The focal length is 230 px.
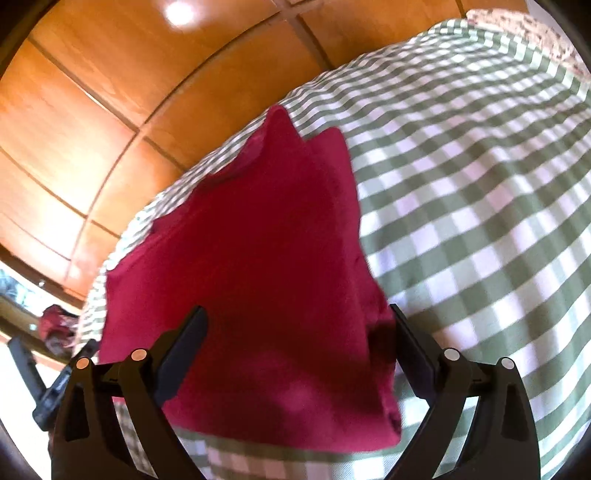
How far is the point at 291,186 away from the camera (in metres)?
0.17

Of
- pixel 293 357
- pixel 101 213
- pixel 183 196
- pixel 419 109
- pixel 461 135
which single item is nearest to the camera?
pixel 293 357

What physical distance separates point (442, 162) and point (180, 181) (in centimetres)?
46.5

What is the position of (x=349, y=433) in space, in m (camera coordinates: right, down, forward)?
(0.025, 0.087, 0.081)

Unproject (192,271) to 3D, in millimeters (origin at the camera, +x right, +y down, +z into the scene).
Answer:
(-90, 19, 186)

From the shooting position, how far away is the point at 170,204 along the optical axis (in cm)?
37.1

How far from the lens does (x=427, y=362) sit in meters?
0.07

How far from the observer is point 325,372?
0.10m

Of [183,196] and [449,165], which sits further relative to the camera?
[183,196]

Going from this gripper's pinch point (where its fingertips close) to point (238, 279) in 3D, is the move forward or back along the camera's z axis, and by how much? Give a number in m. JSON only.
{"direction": "forward", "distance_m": 0.024}

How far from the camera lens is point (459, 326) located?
0.09 m

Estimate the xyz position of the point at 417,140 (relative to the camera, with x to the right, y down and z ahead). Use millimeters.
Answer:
(102, -91, 157)

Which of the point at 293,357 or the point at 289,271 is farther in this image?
the point at 289,271

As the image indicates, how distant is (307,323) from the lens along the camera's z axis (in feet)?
0.38

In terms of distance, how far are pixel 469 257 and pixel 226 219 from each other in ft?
0.59

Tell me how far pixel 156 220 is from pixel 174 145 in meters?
0.22

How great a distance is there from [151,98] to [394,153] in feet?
1.55

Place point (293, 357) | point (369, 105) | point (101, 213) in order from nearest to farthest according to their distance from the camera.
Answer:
point (293, 357)
point (369, 105)
point (101, 213)

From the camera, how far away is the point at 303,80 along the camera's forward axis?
36.9 centimetres

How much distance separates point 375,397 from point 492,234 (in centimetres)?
10.7

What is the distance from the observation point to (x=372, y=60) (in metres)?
0.25

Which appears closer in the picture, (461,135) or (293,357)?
(293,357)

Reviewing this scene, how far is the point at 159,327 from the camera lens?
0.594 ft

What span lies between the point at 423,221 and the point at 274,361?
0.12 m

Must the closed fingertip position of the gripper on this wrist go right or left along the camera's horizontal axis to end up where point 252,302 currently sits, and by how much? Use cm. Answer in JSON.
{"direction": "left", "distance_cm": 2.7}

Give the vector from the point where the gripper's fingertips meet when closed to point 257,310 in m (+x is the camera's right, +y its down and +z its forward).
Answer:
(-0.024, 0.000, 0.005)

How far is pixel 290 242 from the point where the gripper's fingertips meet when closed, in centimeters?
4.4
